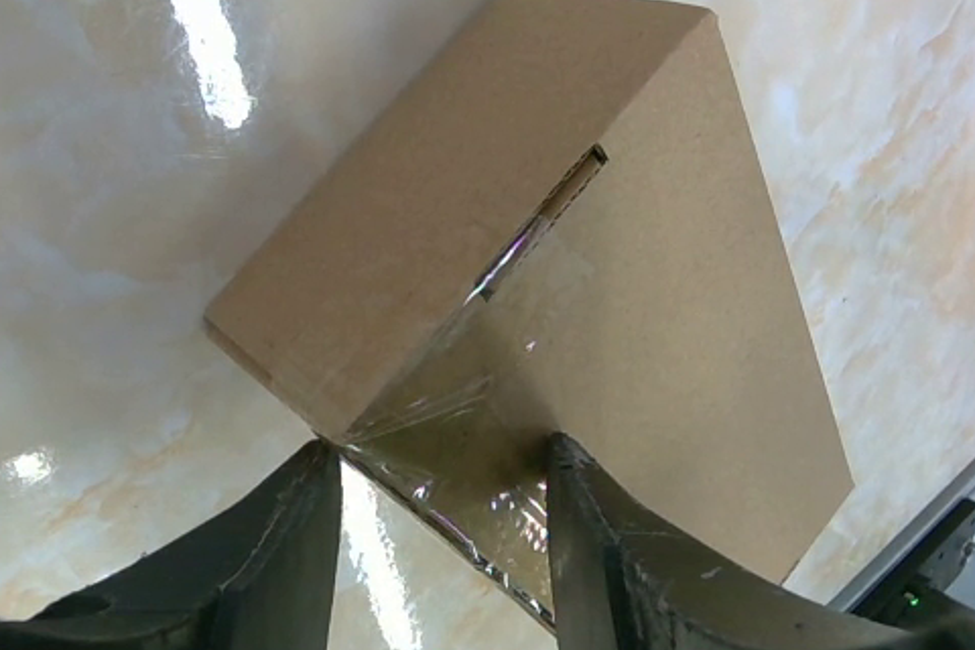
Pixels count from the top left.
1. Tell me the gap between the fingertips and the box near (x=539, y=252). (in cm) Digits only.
4.6
